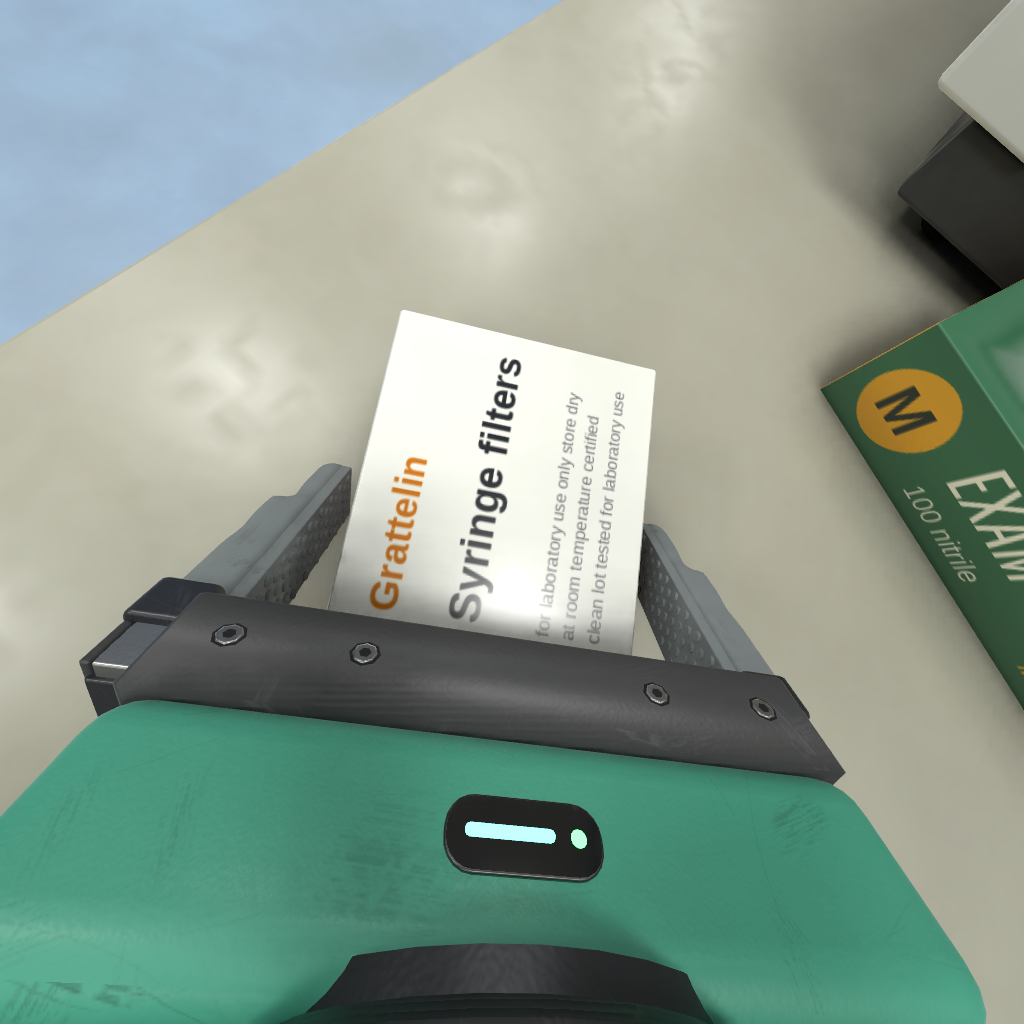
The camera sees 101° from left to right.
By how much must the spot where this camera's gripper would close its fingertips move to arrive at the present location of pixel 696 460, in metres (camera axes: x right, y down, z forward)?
(0.107, -0.030, 0.065)

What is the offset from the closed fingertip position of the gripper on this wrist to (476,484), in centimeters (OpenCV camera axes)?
(-0.5, -1.1, -3.5)

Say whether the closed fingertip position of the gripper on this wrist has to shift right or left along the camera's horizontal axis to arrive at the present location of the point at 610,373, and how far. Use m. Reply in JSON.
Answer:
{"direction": "right", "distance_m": 0.040}

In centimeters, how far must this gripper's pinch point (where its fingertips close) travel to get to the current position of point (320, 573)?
8.6

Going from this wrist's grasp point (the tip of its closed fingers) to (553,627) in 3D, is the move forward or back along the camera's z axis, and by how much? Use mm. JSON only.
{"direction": "back", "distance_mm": 40}

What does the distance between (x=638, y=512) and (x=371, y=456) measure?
85 millimetres

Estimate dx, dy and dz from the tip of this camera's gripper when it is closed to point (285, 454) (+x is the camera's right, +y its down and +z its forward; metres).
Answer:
(-0.099, -0.029, 0.030)

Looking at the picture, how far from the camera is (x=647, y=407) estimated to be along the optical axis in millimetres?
145

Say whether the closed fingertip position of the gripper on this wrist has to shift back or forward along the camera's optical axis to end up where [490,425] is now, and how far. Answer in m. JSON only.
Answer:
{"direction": "back", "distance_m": 0.031}

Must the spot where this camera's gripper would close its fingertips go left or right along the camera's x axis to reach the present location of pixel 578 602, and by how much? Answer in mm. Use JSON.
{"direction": "right", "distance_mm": 26}

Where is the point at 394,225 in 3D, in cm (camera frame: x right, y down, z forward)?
(-6.4, -15.6, 22.9)

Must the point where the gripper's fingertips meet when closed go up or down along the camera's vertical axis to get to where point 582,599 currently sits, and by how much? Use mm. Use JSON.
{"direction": "down", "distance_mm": 24}

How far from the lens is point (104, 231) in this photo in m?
1.062

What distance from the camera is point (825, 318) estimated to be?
0.265 meters

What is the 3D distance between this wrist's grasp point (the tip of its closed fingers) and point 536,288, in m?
0.147

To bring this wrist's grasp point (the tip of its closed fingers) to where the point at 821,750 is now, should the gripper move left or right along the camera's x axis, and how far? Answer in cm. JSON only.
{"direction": "right", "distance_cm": 5.9}

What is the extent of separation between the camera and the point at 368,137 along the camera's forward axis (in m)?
0.237

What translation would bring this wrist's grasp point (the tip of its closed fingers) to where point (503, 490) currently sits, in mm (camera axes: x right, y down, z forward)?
(3, -9, -34)

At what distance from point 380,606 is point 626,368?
4.41 inches

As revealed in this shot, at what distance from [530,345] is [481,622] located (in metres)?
0.092
